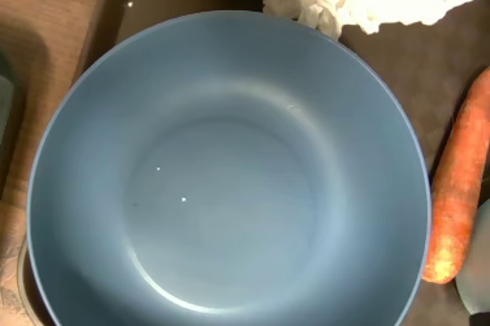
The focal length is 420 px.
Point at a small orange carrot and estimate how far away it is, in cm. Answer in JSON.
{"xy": [456, 186], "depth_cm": 24.4}
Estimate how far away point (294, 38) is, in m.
0.213
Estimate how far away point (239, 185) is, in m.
0.253
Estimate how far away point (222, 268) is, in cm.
25.4
